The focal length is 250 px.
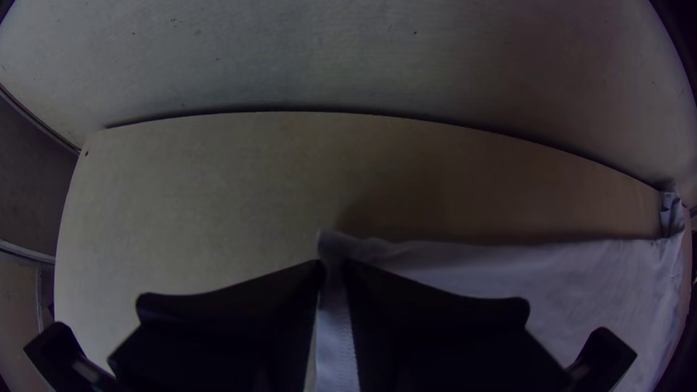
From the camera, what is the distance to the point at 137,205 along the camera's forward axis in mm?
141

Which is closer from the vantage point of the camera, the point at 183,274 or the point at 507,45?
the point at 507,45

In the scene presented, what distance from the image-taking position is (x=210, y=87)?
158mm

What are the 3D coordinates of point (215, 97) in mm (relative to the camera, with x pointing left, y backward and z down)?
(91, -169, -79)

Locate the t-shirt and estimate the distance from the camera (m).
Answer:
(451,271), 0.117 m

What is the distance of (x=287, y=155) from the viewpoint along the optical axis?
146 mm

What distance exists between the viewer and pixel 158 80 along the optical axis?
145 mm

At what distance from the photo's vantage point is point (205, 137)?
15.4cm

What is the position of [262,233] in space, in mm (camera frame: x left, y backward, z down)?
(38, -130, 18)

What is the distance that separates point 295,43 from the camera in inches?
4.77

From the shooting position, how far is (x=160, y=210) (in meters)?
0.138

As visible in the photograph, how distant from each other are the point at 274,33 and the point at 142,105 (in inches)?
6.20

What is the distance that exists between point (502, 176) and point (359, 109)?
10.9 cm

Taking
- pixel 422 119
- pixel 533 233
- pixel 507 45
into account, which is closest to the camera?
pixel 507 45

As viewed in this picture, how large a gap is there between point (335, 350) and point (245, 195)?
0.319 feet

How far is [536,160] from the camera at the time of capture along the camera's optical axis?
5.35 inches

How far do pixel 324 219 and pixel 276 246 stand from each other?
0.029m
